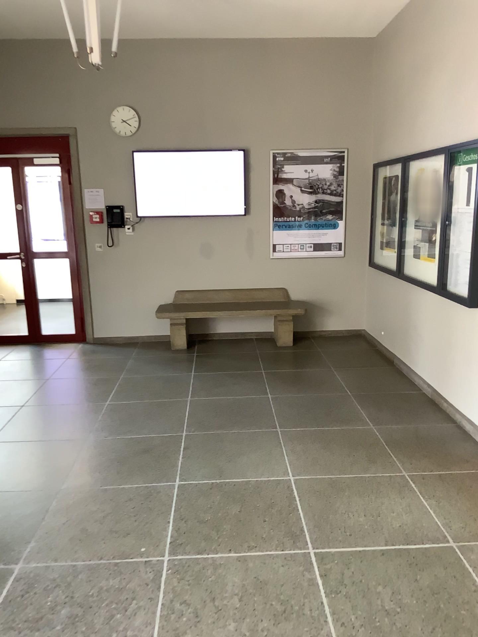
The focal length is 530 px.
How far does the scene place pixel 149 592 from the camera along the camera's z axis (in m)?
2.29

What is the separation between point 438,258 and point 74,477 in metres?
3.11

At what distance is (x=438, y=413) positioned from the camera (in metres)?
4.10

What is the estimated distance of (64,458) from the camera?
350 cm

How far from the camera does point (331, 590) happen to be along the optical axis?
2.27m

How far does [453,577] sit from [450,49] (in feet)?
11.6

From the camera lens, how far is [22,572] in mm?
2436

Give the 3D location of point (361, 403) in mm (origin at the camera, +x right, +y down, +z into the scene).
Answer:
(989, 737, 4285)

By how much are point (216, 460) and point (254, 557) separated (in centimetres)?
97

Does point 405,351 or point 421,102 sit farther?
point 405,351

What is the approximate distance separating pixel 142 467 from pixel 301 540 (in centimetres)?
119

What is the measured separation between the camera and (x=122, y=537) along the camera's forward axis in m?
2.66

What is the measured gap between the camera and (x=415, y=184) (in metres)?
4.53

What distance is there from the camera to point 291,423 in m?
3.95

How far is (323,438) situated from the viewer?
12.1 ft

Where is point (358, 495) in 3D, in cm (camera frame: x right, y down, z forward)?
(67, 103, 298)

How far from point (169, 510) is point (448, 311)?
258cm

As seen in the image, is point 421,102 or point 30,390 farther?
point 30,390

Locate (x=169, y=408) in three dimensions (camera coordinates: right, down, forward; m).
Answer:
(-0.55, 0.78, 4.28)

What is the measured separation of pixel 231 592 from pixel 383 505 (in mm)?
1025
